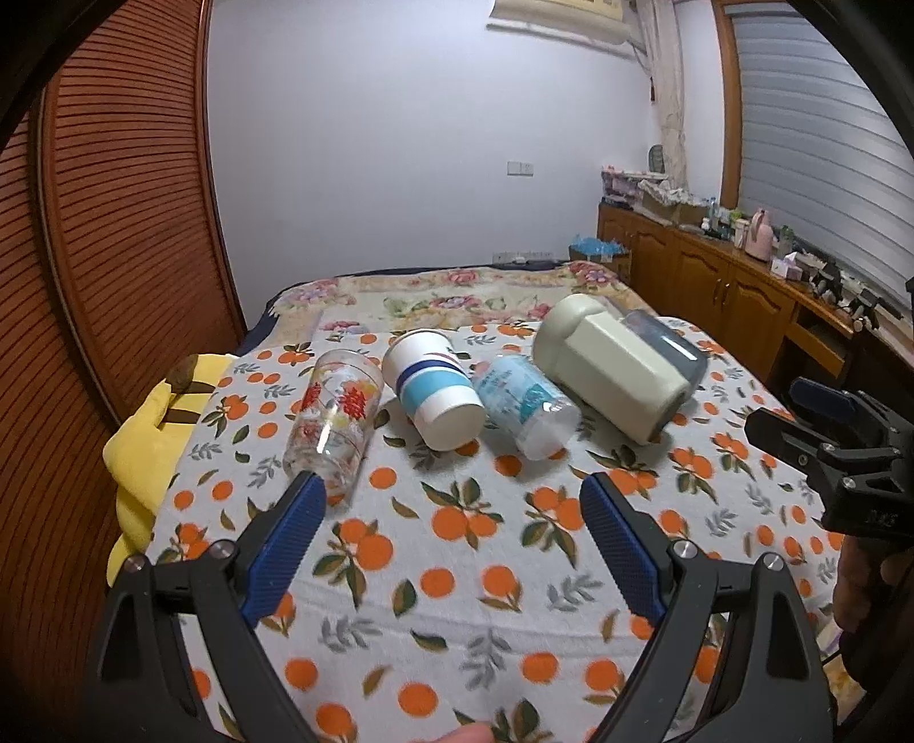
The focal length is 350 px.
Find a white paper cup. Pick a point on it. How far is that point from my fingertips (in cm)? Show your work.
Where the fingertips would meet: pixel (453, 471), depth ≈ 13.1 cm
White paper cup: pixel (420, 367), depth ≈ 27.2 cm
Forward = object depth − fingertip depth = 27.2 − 13.1 = 14.1 cm
Right of the fingertips ≈ -2.6 cm
Down from the fingertips ≈ -4.4 cm
Straight-line distance = √(forward² + right² + down²) = √(14.1² + (-2.6)² + (-4.4)²) = 15.0 cm
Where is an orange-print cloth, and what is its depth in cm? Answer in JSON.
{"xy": [452, 594], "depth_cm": 18.1}
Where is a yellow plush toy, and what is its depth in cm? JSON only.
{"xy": [169, 411], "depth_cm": 43.8}
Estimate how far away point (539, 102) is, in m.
1.61
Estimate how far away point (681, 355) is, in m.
0.29
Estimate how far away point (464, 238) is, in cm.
207.8
